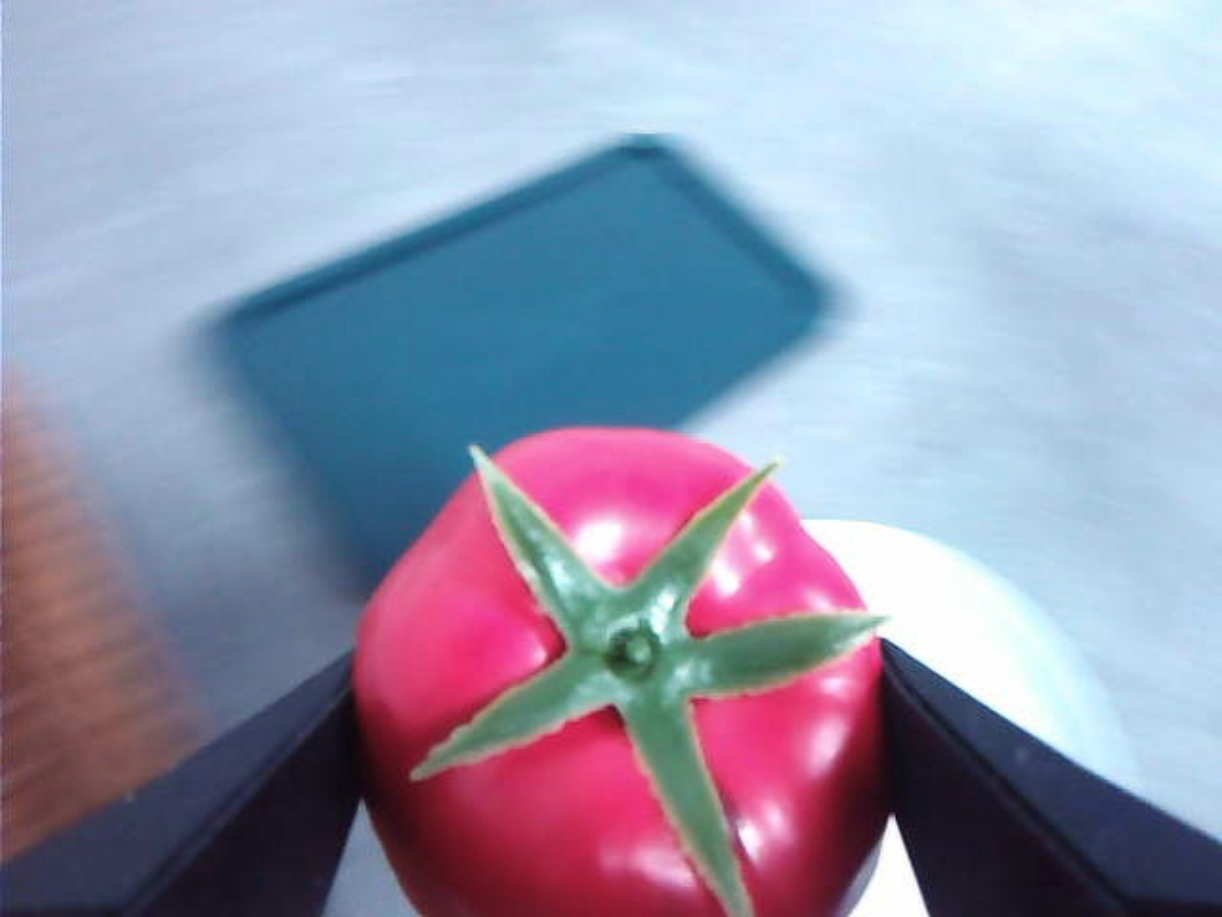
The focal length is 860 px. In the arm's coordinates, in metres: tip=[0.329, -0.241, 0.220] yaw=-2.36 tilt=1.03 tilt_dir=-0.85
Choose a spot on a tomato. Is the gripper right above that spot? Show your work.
Tomato: pixel (621, 767)
Spot straight below the gripper: (632, 668)
Offset right in the picture ~ -0.003 m
Offset up in the picture ~ -0.018 m
Picture right, in the arm's axes = (cos(yaw), sin(yaw)) = (cos(-2.36), sin(-2.36)) = (-0.710, -0.704)
Picture up, in the arm's axes = (-sin(yaw), cos(yaw)) = (0.704, -0.710)
Move = offset right * picture right + offset up * picture up = -0.003 * (-0.710, -0.704) + (-0.018) * (0.704, -0.710) = (-0.011, 0.015) m
Goal = tip + move = (0.329, -0.241) + (-0.011, 0.015) = (0.318, -0.226) m
Distance to move = sqrt((-0.011)**2 + 0.015**2) = 0.019 m
Lined up (within 0.02 m)? 0.019 < 0.02, so yes
